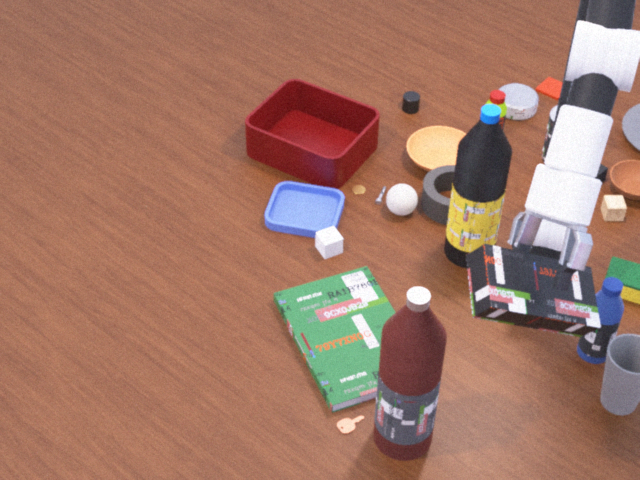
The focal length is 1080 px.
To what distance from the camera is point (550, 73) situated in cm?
228.2

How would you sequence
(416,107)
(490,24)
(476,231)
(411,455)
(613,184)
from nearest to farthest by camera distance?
1. (411,455)
2. (476,231)
3. (613,184)
4. (416,107)
5. (490,24)

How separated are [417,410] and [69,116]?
1036 mm

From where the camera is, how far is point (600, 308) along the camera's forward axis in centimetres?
164.1

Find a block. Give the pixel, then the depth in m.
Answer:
(329, 242), 1.856 m

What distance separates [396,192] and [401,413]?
53.5 cm

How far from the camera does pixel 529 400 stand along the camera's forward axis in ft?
5.458

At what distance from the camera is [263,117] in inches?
82.16

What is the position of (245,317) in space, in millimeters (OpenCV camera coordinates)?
(-123, 128, 1778)

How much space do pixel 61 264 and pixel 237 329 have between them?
344mm

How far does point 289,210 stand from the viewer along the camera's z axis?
1.961 meters

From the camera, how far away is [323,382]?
1.659 m

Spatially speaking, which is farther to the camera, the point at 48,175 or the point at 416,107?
the point at 416,107

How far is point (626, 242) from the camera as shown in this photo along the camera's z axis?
75.49 inches

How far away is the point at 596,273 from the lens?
1861 millimetres

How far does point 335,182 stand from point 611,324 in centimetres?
59.1

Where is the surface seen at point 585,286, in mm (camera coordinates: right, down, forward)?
(343, 60, 1389)

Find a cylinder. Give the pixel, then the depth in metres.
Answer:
[411,102], 2.153 metres

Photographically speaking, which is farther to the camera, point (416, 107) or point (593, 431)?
point (416, 107)
